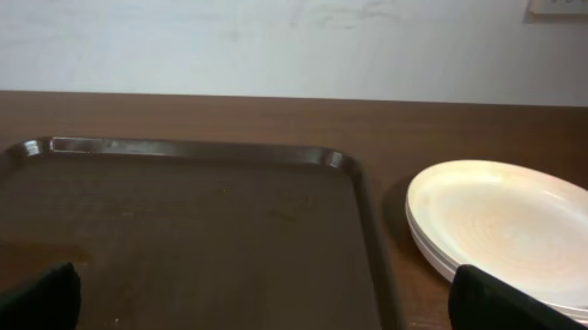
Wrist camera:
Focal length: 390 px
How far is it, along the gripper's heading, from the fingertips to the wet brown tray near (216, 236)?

21.0cm.

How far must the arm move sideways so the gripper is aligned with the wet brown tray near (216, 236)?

Left 4.3cm.

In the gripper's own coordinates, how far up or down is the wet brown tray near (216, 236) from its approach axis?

Down 15.2cm.

